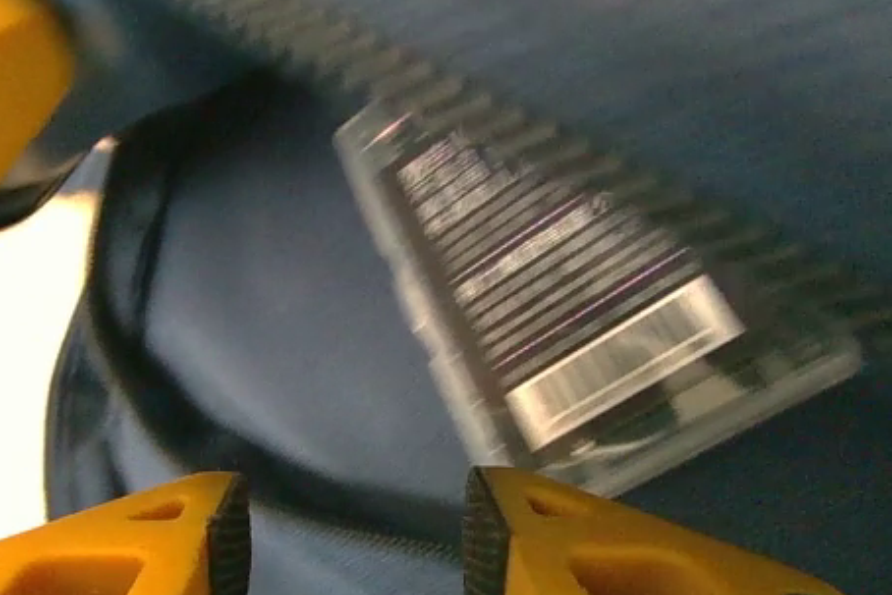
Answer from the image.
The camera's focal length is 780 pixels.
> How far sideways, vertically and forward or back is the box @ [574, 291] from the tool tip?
right: 1.3in, up: 0.4in, forward: 1.4in
